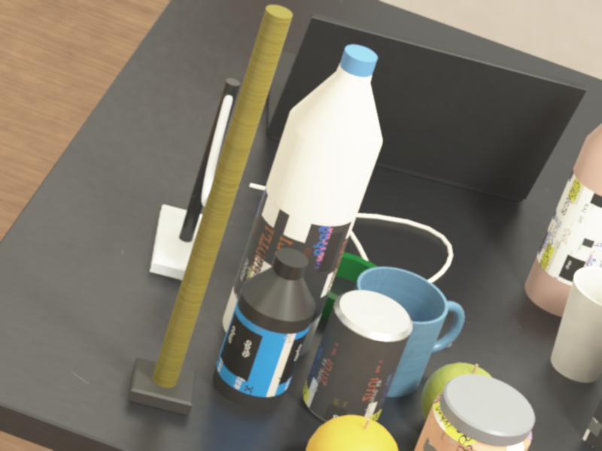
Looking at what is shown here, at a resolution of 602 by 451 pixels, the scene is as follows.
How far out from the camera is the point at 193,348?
5.984ft

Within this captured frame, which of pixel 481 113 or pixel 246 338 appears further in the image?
pixel 481 113

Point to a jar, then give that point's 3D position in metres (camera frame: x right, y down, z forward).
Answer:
(478, 417), at (0.150, 0.162, 1.645)

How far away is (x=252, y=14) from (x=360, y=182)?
0.753m

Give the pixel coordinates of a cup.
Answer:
(581, 329)

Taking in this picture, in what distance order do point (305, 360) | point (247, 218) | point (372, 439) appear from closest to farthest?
point (372, 439), point (305, 360), point (247, 218)

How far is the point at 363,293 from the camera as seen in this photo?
1778 millimetres

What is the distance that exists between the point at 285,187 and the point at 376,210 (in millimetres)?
391

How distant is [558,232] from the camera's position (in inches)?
79.93

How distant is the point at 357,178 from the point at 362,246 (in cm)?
32.1

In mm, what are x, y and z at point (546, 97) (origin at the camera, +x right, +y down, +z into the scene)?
(267, -139, 2115)

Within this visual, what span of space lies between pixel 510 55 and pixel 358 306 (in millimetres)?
911

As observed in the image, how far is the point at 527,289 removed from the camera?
2.080 metres

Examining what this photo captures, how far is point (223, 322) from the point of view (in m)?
1.868

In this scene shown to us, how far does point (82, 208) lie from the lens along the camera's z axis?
197.3cm

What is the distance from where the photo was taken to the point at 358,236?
208.2 centimetres

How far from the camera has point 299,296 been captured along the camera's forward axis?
5.671 feet

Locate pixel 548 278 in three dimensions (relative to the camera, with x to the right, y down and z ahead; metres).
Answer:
(0.261, 0.056, 2.049)

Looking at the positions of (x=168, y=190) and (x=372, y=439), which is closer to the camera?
(x=372, y=439)
